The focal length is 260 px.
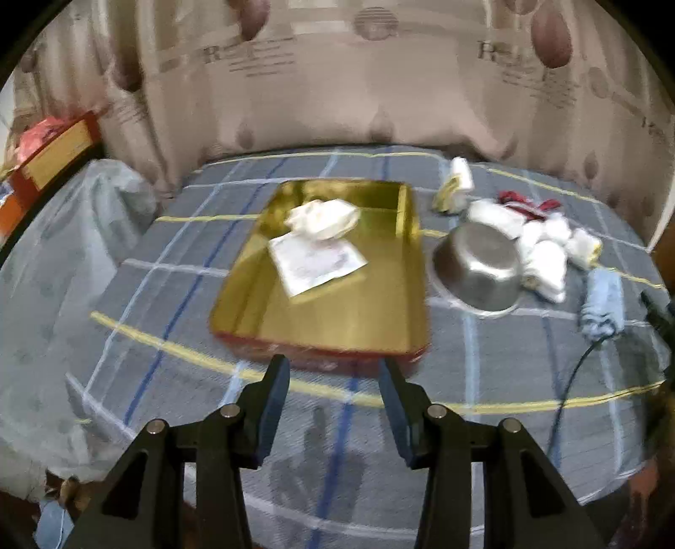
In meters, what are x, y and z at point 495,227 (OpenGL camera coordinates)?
(0.191, 0.075, -0.255)

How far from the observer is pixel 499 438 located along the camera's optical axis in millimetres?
60

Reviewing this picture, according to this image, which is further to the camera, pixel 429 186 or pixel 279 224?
pixel 429 186

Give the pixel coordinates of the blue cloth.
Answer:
(603,304)

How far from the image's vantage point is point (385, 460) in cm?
16.5

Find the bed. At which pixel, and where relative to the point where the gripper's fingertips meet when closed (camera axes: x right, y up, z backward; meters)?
[177, 338], offset (-0.170, -0.017, -0.115)

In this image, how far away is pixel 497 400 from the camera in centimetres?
18.0

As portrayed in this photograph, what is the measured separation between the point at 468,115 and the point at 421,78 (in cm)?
11.3

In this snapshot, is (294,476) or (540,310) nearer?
(294,476)

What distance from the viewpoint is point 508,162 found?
41.3 cm

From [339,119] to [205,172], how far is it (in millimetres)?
323

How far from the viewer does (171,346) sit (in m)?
0.240

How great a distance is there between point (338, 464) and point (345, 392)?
2.43 inches

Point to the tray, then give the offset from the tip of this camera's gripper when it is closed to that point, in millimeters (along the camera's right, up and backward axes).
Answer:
(338, 313), offset (5, 14, -121)

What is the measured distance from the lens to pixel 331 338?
0.236m

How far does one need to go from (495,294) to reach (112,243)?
938 millimetres

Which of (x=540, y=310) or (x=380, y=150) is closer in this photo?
(x=540, y=310)

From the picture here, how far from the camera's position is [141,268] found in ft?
1.062

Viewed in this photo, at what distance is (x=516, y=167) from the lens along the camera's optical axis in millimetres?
411

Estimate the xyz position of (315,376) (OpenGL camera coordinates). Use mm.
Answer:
(-15, -74, -215)
